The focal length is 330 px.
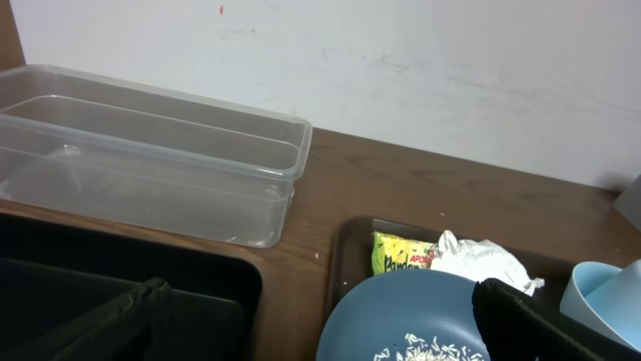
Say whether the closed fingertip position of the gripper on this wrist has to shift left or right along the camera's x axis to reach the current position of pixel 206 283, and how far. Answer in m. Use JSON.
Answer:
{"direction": "left", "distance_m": 0.095}

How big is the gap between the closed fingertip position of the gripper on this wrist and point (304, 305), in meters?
0.205

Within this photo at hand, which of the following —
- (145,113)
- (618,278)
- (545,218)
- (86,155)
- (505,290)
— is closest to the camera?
(505,290)

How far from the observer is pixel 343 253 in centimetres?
34.7

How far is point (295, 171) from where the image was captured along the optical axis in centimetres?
28.4

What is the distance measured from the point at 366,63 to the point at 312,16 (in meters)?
0.115

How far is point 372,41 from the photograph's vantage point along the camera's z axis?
1.750 ft

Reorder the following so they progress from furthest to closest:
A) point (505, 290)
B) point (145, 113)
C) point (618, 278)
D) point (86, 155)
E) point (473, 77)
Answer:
1. point (473, 77)
2. point (145, 113)
3. point (618, 278)
4. point (86, 155)
5. point (505, 290)

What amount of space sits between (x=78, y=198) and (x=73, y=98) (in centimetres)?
16.0

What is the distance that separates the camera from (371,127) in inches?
24.20

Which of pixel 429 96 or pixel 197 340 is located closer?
pixel 197 340

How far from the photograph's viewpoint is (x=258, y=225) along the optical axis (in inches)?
12.41

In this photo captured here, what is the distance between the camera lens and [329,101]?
0.592 m

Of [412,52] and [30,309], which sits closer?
[30,309]

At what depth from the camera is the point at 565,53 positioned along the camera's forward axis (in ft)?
1.734

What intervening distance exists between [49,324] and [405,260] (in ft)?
0.976

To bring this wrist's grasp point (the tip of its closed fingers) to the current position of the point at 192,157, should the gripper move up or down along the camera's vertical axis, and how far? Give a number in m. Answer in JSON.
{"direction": "up", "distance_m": 0.054}

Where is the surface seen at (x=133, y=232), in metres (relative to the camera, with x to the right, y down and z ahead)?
(-0.183, 0.049, 0.315)

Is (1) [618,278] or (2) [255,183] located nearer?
(2) [255,183]

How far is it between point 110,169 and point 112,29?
0.392m

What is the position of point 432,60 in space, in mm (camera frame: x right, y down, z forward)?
(185, -204, 545)

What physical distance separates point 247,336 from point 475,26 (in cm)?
54.4

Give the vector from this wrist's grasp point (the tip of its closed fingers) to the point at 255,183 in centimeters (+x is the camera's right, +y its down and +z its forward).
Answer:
(-5.6, -3.3, 18.6)

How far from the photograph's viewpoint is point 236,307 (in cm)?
26.9

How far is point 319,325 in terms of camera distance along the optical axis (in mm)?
273

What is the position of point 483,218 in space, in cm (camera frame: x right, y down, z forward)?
(23.5, 5.2, 47.2)

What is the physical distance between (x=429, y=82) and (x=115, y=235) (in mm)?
514
